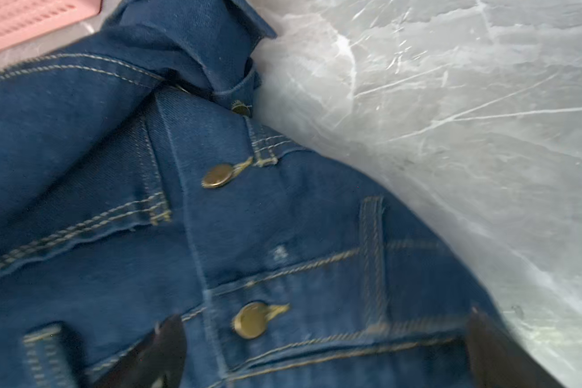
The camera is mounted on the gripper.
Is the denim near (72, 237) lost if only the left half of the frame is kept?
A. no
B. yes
A. no
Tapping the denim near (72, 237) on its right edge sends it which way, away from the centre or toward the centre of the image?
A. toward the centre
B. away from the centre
B. away from the centre
